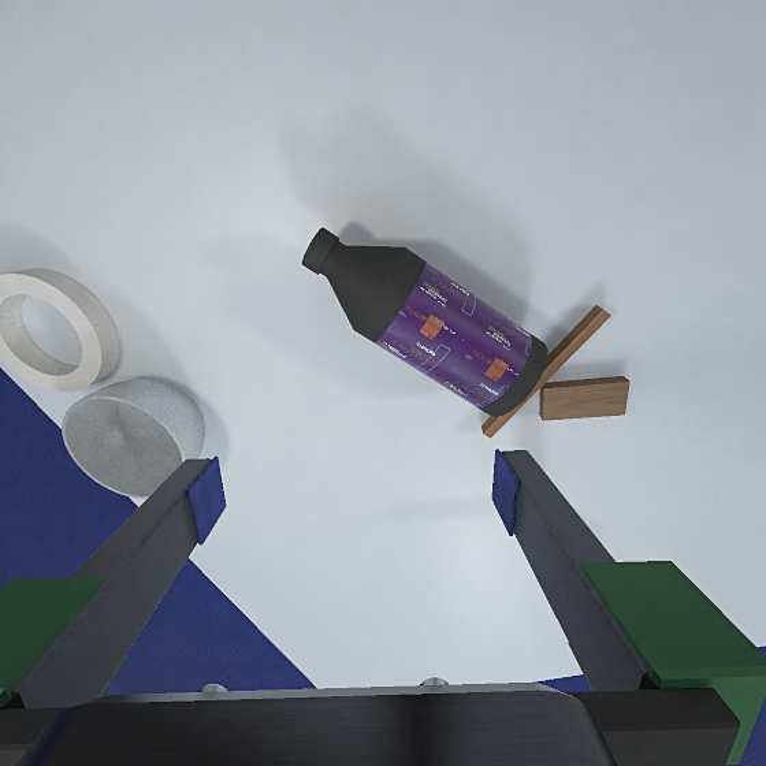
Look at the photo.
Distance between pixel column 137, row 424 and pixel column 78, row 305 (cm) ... 13.3
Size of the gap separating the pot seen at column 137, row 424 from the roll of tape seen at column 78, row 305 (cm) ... 1.0
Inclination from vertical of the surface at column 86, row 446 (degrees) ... 3
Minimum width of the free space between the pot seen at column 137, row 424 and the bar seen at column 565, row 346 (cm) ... 26.8
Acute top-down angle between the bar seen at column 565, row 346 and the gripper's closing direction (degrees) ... 56
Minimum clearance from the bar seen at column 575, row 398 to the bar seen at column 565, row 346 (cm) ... 0.4
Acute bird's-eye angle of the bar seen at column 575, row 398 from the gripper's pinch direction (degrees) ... 7
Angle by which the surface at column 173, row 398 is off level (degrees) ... 78
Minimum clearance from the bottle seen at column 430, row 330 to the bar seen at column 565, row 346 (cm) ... 2.5
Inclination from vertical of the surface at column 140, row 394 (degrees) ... 3
